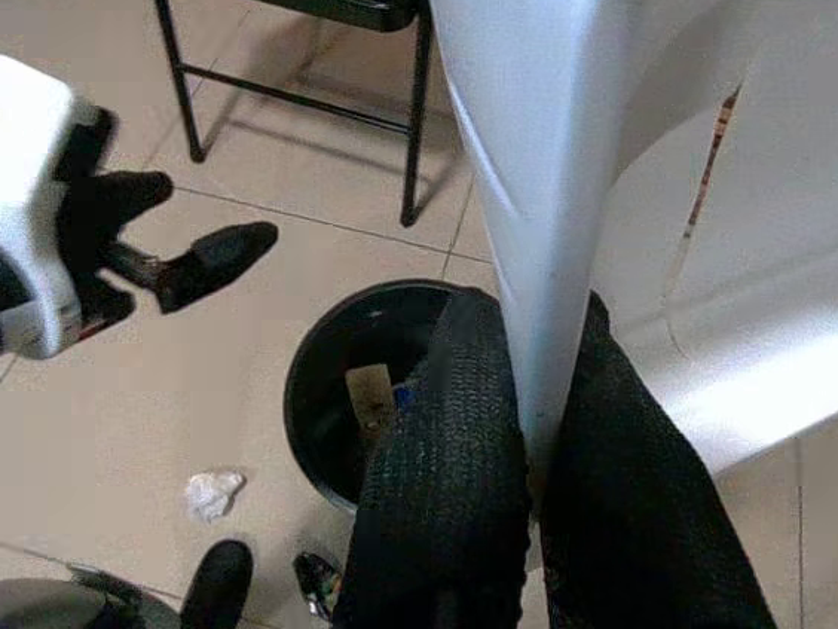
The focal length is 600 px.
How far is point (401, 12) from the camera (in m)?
0.735
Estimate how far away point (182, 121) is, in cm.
98.4
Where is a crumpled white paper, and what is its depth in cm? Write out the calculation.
Position in the image: (213, 494)
Opposite edges: (184, 496), (236, 496)
Size in pixels = 236 - 184 = 52 px
Physical size ≈ 6.3 cm
Depth = focal length · physical size / size in pixels = 600 · 6.3 / 52 = 72.7 cm
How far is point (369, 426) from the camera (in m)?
0.739
